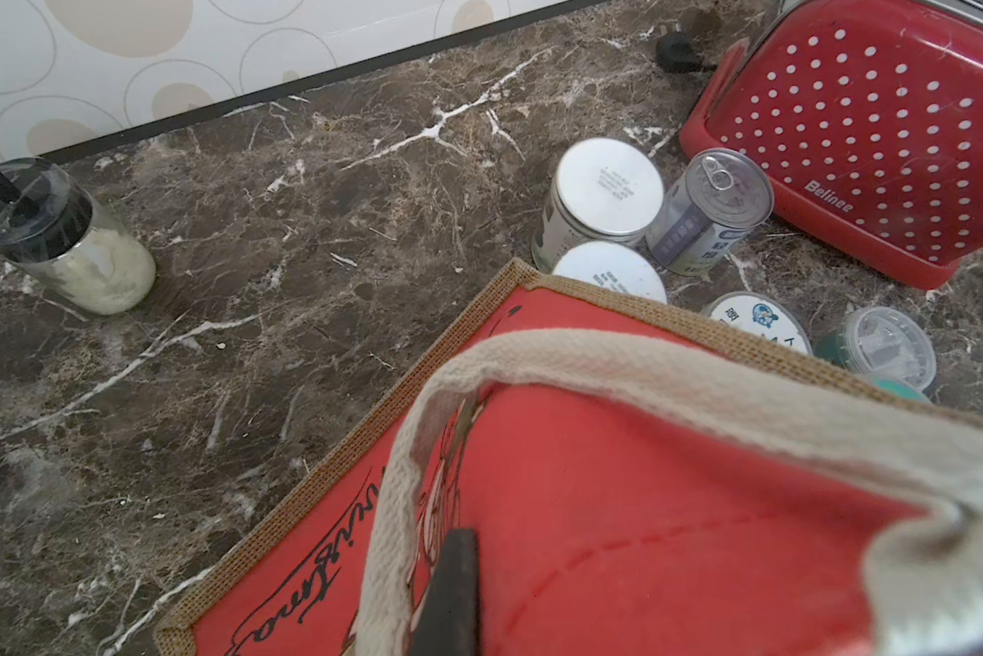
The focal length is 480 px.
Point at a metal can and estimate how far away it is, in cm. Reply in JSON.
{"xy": [720, 197], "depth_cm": 39.5}
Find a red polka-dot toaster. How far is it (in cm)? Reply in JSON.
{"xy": [924, 108], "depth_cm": 35.4}
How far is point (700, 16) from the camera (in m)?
0.603
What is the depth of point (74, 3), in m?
0.387
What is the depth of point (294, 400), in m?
0.378
